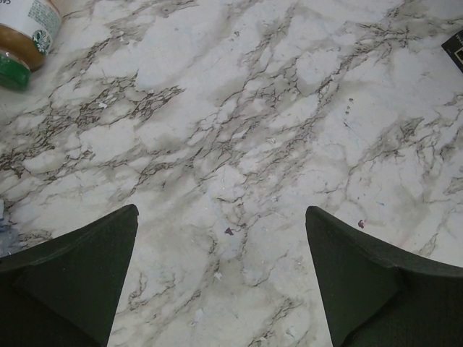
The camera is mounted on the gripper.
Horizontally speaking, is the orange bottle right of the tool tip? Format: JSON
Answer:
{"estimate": false}
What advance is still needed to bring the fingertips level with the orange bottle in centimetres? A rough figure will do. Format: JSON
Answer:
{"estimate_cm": 21}
